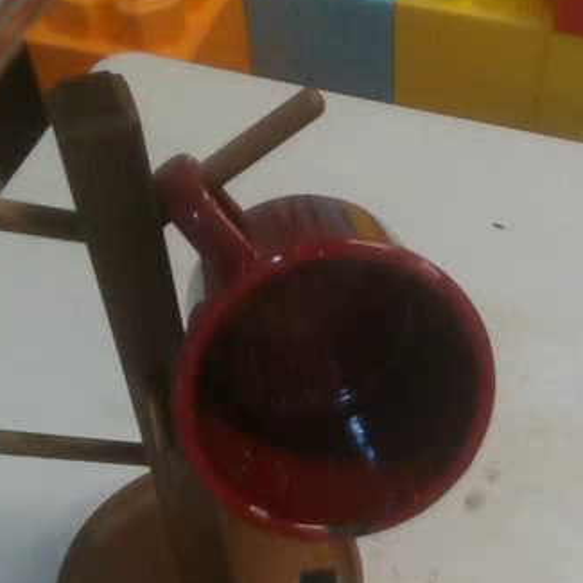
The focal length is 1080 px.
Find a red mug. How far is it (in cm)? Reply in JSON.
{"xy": [336, 372], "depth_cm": 40.6}
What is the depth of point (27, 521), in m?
0.58
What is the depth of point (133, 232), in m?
0.33
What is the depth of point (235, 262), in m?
0.32
